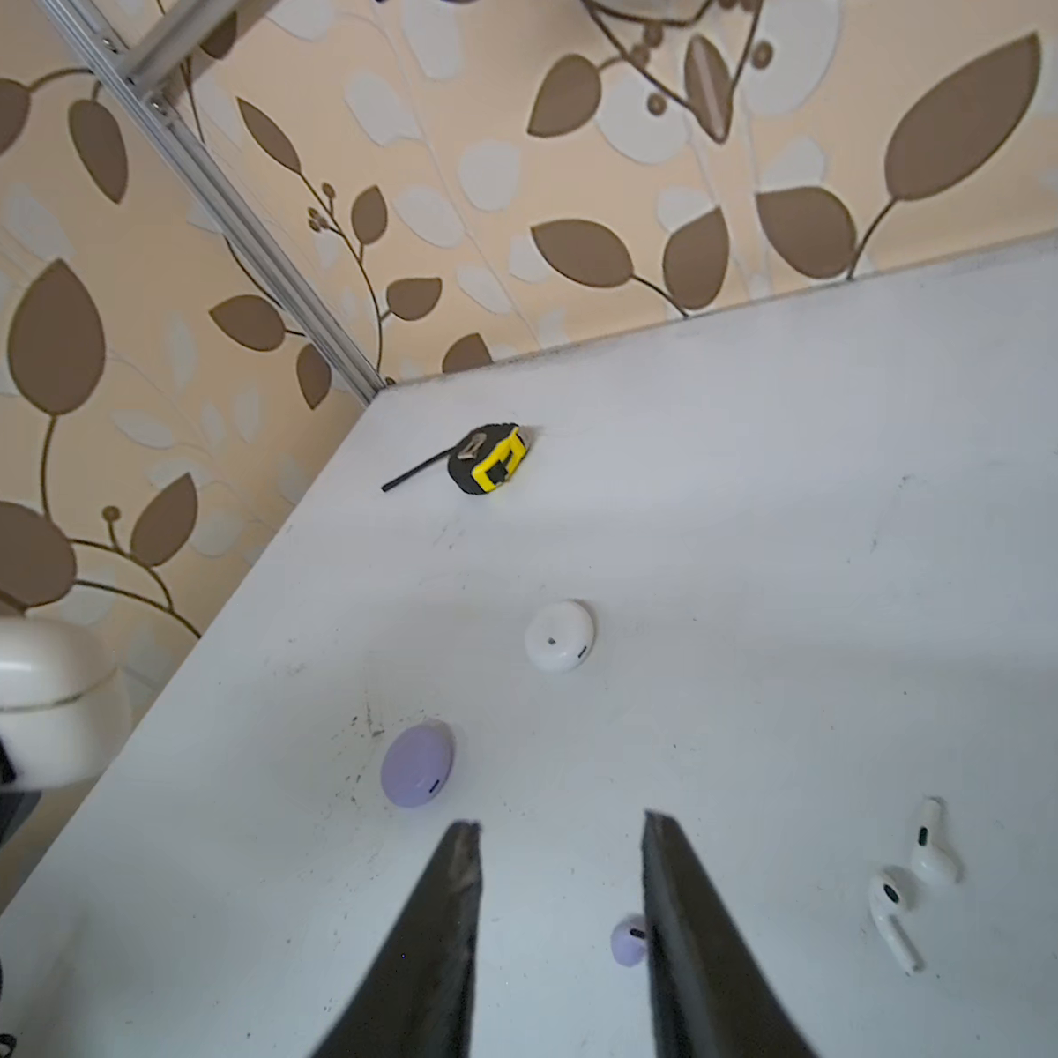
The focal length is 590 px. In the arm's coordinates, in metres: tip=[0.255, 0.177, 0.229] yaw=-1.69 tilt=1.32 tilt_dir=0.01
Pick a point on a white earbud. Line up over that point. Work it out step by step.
White earbud: pixel (934, 852)
Where the gripper would land: below the image
Gap right in the image ≈ 0.064 m
Gap up in the image ≈ 0.060 m
Image right, in the arm's axes = (cos(yaw), sin(yaw)) = (cos(-1.69), sin(-1.69)) = (-0.119, -0.993)
Image up, in the arm's axes = (-sin(yaw), cos(yaw)) = (0.993, -0.119)
Move = gap right · image right + gap up · image up = 0.064 · (-0.119, -0.993) + 0.060 · (0.993, -0.119) = (0.052, -0.071) m
New position = tip + move = (0.255, 0.177) + (0.052, -0.071) = (0.307, 0.106) m
Length of the move = √(0.052² + (-0.071)²) = 0.088 m
Lined up to begin with (within 0.02 m)? 0.088 ≥ 0.02, so no
